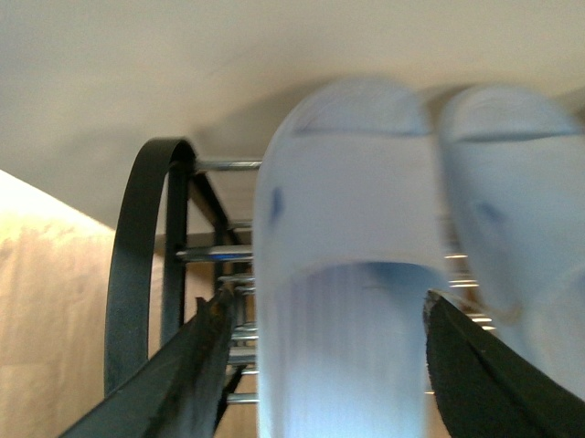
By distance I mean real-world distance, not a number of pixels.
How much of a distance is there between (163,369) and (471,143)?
203 mm

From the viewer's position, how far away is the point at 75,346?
60.5 centimetres

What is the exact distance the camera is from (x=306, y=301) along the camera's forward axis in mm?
188

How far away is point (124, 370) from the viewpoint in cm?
13.8

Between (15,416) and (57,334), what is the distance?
0.13 m

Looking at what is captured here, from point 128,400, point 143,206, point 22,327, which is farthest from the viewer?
point 22,327

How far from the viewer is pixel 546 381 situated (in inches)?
2.63

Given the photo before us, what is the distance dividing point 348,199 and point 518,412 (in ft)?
0.38

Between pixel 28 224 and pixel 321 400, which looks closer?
pixel 321 400

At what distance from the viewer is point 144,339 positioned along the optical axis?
0.14m

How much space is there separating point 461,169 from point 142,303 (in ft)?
0.59

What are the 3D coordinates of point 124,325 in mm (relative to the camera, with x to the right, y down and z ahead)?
(-65, 40, 142)

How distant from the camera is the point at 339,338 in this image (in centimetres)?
18.8

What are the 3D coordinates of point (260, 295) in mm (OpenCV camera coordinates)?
(-15, 35, 180)

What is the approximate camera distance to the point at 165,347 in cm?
7.5

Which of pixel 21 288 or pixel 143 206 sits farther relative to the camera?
pixel 21 288

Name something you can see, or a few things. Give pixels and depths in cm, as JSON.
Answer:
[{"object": "blurred pale blue slipper", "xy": [342, 274], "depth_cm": 19.3}]

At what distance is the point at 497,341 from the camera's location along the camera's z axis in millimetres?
77
